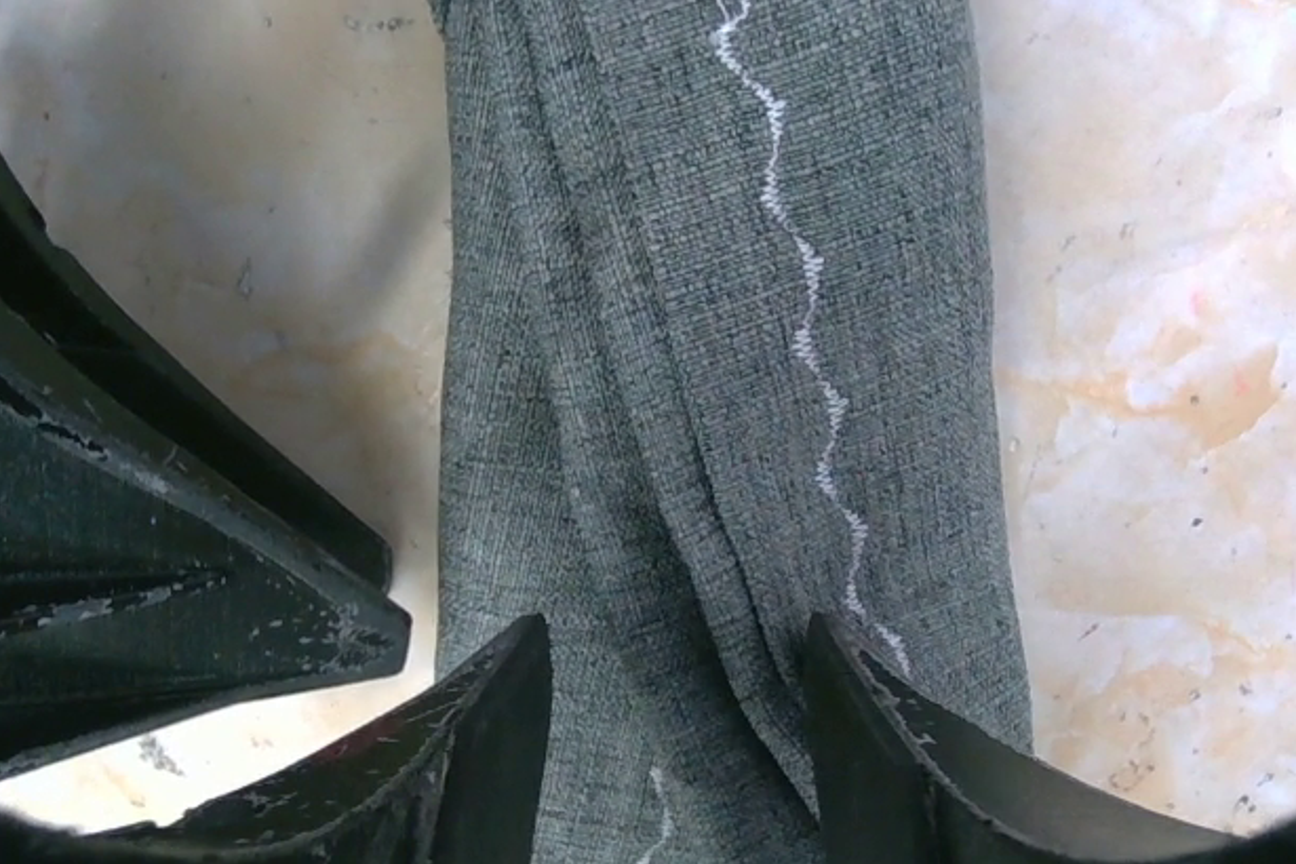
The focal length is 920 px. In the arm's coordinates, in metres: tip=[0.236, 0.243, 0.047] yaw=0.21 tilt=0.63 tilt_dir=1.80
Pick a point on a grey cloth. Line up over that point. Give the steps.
Grey cloth: pixel (723, 443)
Where the gripper would land: (678, 629)
Gap right in the image: about 0.008 m
Gap up in the image: about 0.032 m
Image right, in the arm's axes = (cos(yaw), sin(yaw)) = (cos(0.21), sin(0.21)) = (0.978, 0.208)
Image up, in the arm's axes = (-sin(yaw), cos(yaw)) = (-0.208, 0.978)
Move = gap right * image right + gap up * image up = 0.008 * (0.978, 0.208) + 0.032 * (-0.208, 0.978) = (0.001, 0.033) m
Goal = tip + move = (0.236, 0.243) + (0.001, 0.033) = (0.237, 0.276) m
Length of the move = sqrt(0.001^2 + 0.033^2) = 0.033 m
Lined up to begin with (within 0.02 m)? 0.033 >= 0.02, so no
